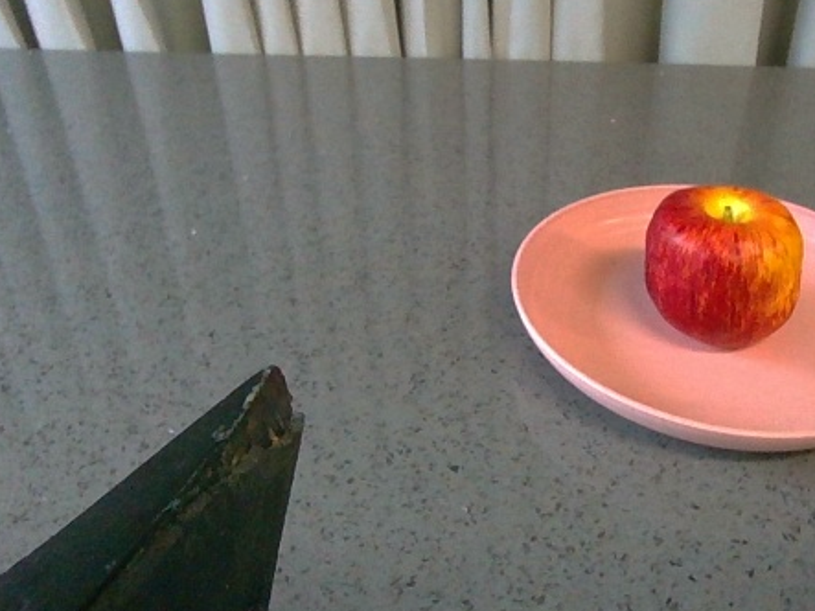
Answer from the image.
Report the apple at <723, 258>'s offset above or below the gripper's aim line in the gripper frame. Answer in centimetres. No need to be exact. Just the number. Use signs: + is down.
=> 10
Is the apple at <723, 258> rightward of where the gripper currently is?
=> yes
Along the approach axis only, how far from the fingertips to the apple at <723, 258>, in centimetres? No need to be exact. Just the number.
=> 18
